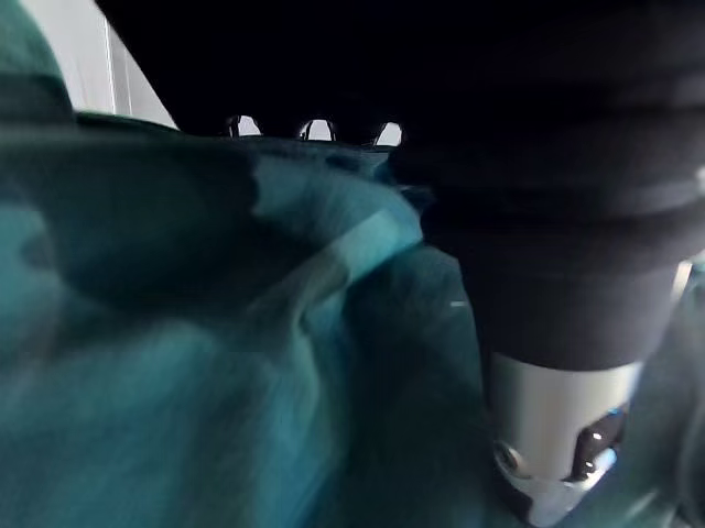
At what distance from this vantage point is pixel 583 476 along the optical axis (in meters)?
0.06

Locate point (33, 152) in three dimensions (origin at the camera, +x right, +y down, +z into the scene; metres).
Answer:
(-0.081, -0.031, 0.082)

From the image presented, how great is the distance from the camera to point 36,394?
64 millimetres

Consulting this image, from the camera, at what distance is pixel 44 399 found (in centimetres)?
6.3

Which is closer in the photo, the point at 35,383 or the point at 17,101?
the point at 35,383

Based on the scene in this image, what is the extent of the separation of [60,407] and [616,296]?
3.87 inches

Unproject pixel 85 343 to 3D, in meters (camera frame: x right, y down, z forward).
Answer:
(-0.058, 0.015, 0.070)

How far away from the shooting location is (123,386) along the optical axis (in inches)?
2.70

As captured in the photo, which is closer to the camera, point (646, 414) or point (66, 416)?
point (66, 416)

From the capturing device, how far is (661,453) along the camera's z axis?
8.3 cm

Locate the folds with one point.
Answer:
(221, 331)

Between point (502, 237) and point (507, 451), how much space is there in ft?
0.15

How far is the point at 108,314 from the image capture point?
7.5 cm

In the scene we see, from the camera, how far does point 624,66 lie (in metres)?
0.03

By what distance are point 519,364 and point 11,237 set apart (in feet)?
0.36

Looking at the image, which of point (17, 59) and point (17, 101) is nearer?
point (17, 101)

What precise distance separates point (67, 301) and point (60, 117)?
2.08 inches

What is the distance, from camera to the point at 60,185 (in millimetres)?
82
